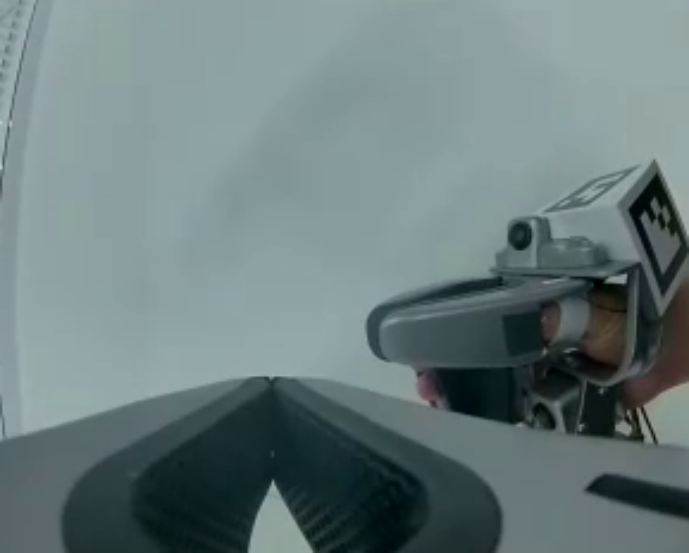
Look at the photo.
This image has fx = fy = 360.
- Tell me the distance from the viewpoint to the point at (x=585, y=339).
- 18.2 centimetres
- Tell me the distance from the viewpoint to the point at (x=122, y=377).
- 51.3 centimetres
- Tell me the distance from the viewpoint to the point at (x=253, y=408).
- 10.6 centimetres
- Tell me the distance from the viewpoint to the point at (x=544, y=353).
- 17.2 centimetres
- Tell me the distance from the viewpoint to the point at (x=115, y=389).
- 51.7 centimetres
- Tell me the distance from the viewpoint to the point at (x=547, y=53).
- 39.6 centimetres
